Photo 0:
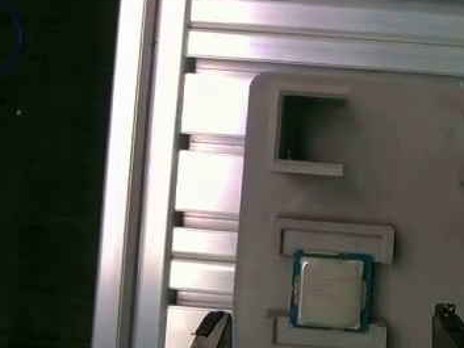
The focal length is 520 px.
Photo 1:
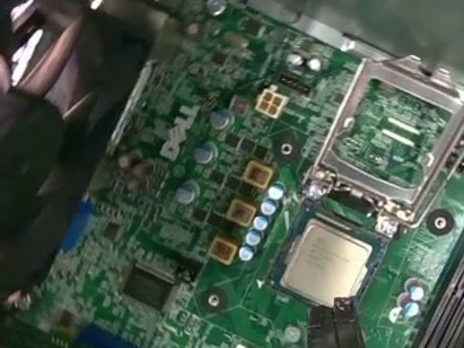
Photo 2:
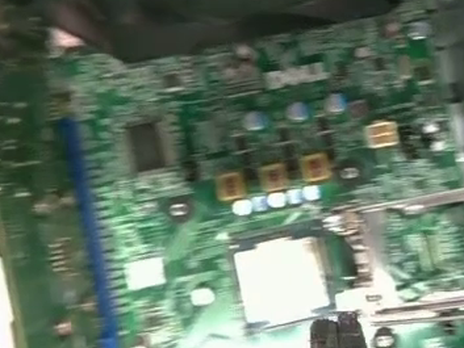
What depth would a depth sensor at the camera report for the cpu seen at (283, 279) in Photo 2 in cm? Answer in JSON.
{"estimate_cm": 22.2}
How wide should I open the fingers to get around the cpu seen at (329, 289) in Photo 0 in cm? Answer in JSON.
{"estimate_cm": 3.7}
